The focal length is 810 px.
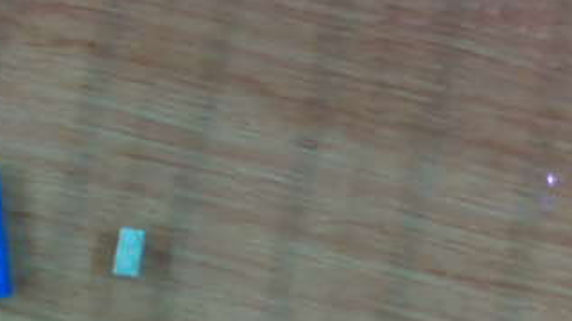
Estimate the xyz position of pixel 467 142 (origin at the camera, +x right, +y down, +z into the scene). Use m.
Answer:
(0.064, -0.006, 0.297)

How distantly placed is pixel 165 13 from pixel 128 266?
0.306ft

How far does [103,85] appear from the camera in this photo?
291 mm

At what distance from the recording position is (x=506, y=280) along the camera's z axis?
11.45 inches

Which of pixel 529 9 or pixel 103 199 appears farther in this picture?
pixel 529 9

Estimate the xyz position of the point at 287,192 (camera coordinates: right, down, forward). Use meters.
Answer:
(0.001, 0.011, 0.290)

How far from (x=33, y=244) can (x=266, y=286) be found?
0.085m

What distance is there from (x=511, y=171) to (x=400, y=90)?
0.048m

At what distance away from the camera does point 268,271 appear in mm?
285

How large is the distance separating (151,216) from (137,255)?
1.8 centimetres

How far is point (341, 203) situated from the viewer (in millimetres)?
291

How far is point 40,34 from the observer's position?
0.292m

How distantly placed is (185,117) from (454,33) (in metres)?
0.101

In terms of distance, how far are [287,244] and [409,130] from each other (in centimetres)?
6.0

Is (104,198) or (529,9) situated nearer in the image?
(104,198)

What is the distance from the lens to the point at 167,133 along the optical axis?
29.0 cm

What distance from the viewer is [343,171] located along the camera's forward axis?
293 millimetres

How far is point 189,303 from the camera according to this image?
11.09 inches

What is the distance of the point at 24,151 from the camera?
28.6 centimetres

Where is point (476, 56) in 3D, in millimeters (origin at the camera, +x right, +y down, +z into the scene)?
(67, -37, 302)
